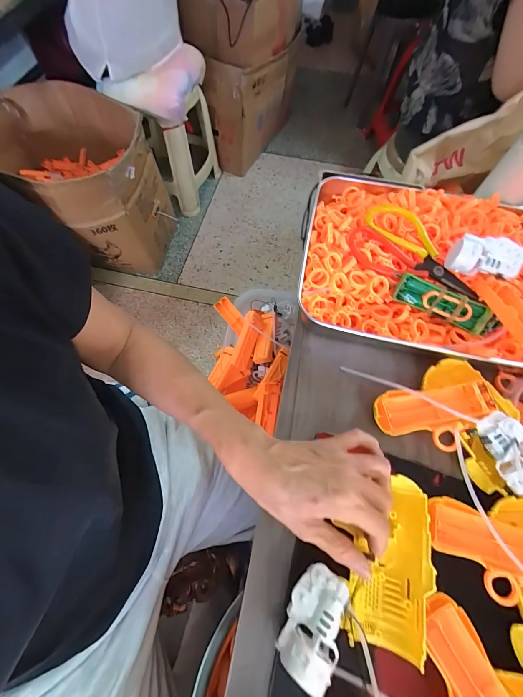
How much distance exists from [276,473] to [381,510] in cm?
9.2

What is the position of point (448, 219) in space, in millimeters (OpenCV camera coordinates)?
(228, -160, 381)

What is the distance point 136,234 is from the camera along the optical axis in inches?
39.88

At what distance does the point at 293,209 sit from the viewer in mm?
1431

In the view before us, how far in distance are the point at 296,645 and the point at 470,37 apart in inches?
40.90

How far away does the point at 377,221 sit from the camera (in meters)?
0.395

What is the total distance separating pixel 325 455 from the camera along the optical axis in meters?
0.277

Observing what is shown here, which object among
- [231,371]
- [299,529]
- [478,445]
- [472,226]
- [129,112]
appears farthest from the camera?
[129,112]

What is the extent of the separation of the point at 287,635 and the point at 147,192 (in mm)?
1192

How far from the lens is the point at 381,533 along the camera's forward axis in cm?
25.9

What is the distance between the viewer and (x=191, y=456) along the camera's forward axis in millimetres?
421

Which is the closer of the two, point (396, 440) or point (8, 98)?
point (396, 440)

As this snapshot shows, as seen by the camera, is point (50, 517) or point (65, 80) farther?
point (65, 80)

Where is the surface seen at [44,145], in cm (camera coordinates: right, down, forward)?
(-92.4, -86.5, 124.8)

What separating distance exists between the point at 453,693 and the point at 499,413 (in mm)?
229

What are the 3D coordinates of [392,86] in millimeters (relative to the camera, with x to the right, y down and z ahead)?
(606, -1231, 1416)

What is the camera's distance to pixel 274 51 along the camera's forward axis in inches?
46.26

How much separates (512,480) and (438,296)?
0.191 m

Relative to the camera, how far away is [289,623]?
252 millimetres

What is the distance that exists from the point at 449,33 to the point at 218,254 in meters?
0.909

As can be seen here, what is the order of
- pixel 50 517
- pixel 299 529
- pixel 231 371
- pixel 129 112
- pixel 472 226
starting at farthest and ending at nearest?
pixel 129 112 → pixel 231 371 → pixel 472 226 → pixel 299 529 → pixel 50 517

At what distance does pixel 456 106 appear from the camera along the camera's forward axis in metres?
0.722

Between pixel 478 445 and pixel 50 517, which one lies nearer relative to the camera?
pixel 50 517
